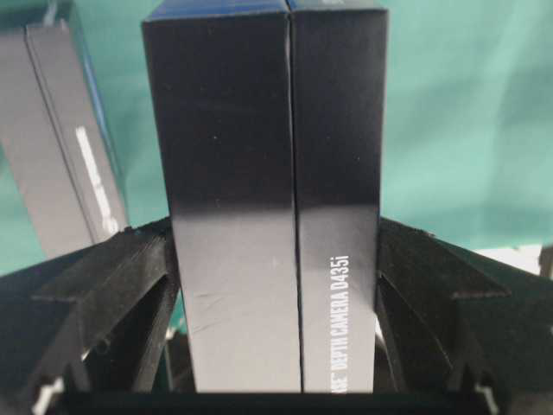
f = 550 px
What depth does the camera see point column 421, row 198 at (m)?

0.526 m

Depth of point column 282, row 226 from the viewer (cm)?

13.3 cm

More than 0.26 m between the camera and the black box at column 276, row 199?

no

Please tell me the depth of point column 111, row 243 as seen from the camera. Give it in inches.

5.1 in

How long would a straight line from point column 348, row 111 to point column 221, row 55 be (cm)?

3.0 cm

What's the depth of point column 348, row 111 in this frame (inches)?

4.7 in

